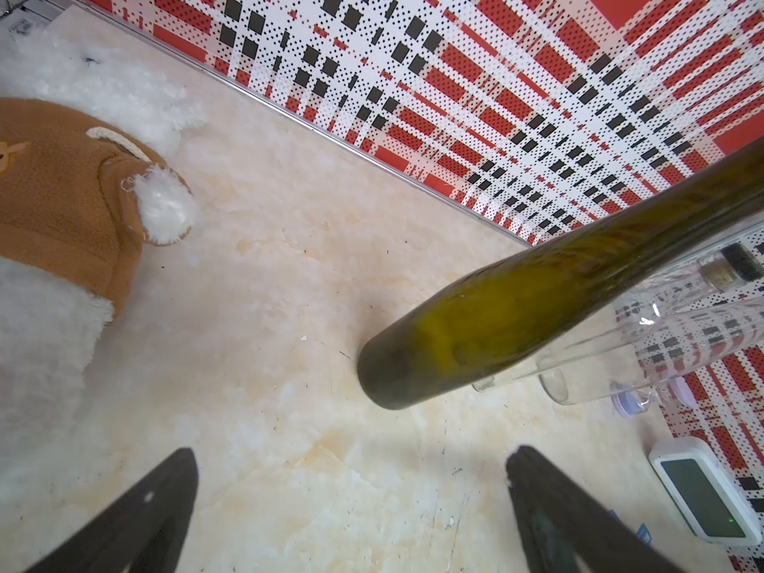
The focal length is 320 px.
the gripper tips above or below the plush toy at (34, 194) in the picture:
Below.
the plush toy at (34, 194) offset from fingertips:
177mm left; 49mm up; 118mm forward.
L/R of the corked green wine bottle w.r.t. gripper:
Right.
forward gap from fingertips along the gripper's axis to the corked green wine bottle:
124mm.
